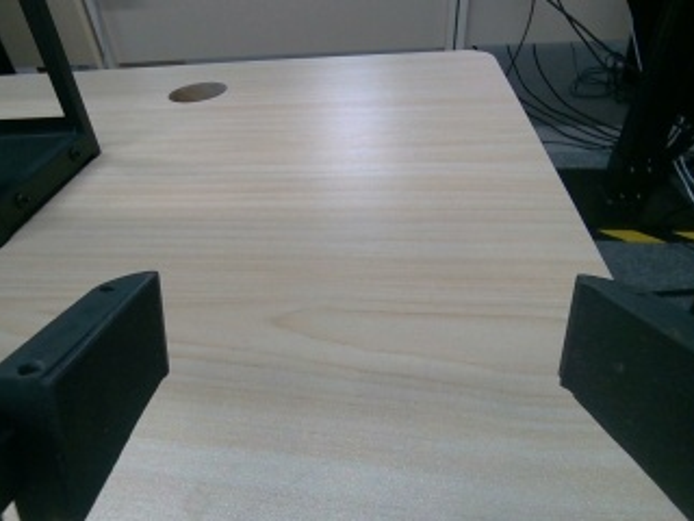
Taking depth into account, point [270, 426] and the table at [348, 218] are 14.1 cm apart.
Taking depth into account, point [211, 46] and point [560, 116] are 114.9 cm apart.
Taking depth into account, point [656, 176] and point [666, 226] are 14.9 cm apart.
